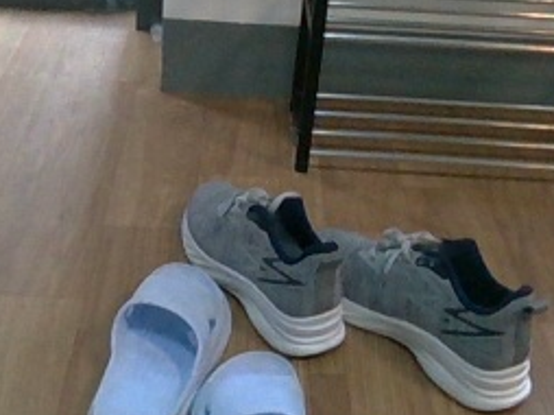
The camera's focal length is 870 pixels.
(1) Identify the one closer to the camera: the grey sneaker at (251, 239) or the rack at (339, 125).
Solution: The closer one is the grey sneaker.
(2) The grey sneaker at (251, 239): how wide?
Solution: 106 millimetres
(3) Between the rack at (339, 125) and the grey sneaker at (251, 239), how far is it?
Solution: About 457 millimetres, straight-line.
